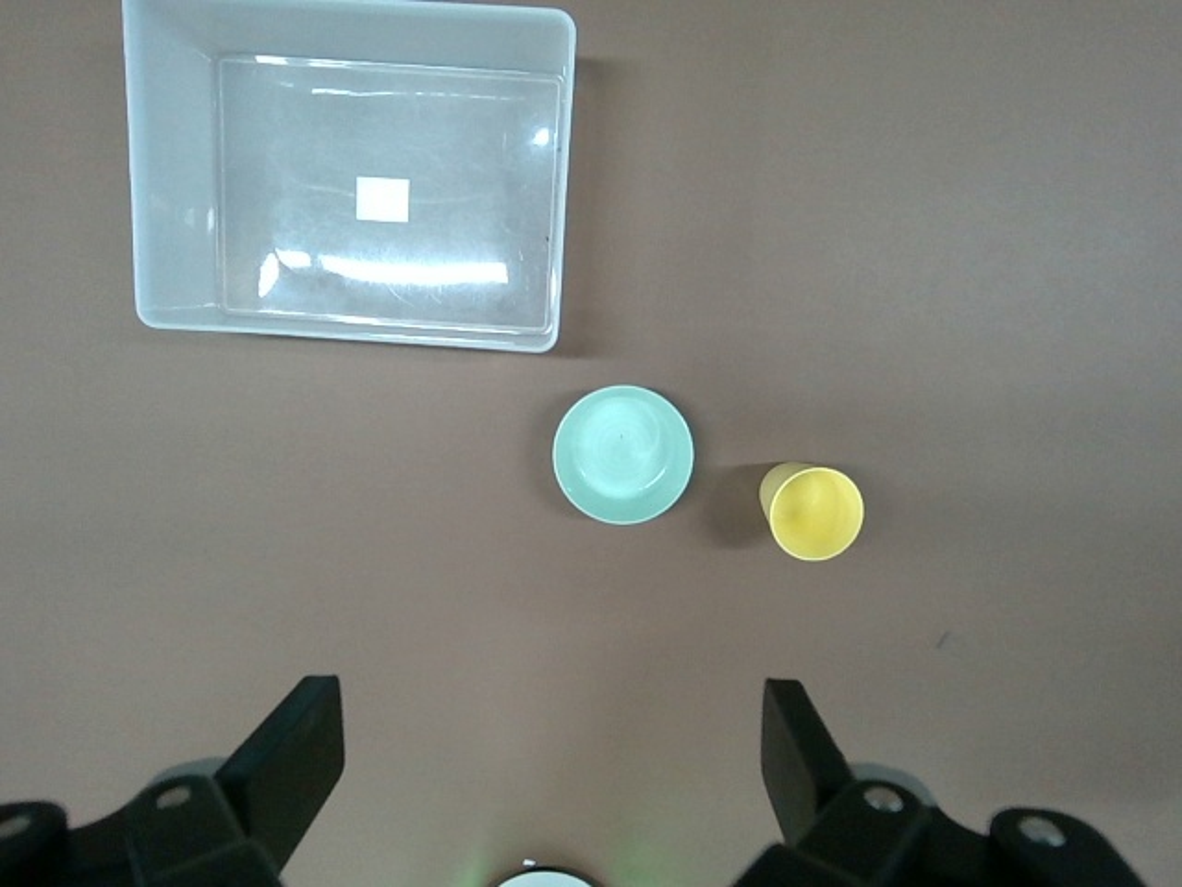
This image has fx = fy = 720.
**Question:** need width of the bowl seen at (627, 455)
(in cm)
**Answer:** 12.4 cm

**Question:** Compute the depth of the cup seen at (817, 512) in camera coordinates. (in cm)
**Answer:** 62.6 cm

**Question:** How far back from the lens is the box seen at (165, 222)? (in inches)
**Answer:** 22.0 in

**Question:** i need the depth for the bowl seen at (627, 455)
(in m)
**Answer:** 0.655 m

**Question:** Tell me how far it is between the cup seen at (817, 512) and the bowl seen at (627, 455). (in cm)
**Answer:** 17.5 cm

